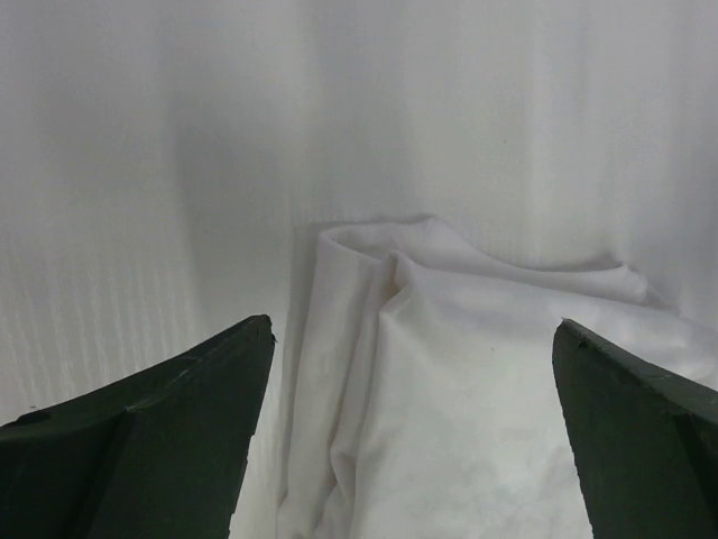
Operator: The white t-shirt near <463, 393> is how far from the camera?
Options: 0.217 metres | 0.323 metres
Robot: 0.217 metres
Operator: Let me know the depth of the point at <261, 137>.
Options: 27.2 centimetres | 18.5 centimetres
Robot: 18.5 centimetres
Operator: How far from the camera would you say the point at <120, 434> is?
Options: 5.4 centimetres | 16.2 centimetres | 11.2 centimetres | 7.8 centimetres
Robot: 7.8 centimetres
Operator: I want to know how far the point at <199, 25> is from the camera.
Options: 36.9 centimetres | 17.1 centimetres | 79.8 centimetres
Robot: 17.1 centimetres
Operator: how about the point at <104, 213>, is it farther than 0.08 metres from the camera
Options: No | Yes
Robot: Yes
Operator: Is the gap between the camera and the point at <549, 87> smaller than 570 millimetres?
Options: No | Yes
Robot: Yes
